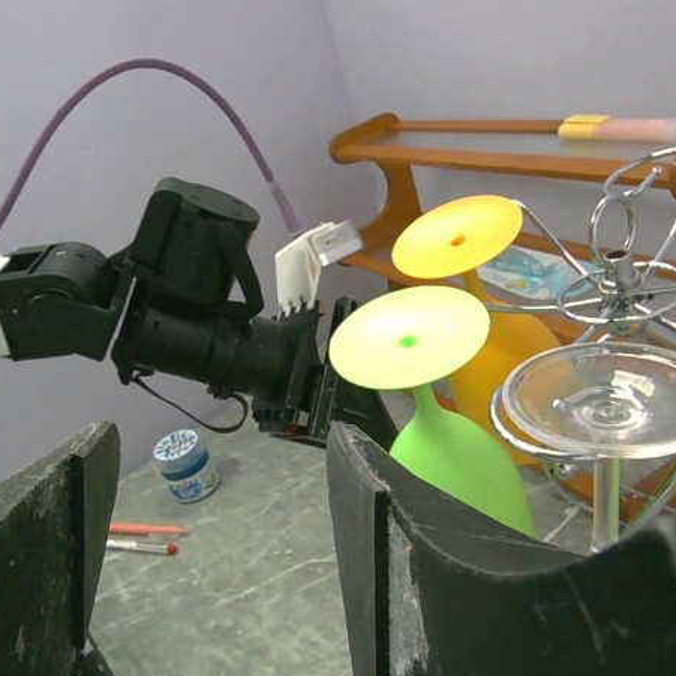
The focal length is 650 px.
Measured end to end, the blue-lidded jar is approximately 0.089 meters.
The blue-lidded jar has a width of 0.062 meters.
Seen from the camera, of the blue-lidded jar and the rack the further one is the blue-lidded jar.
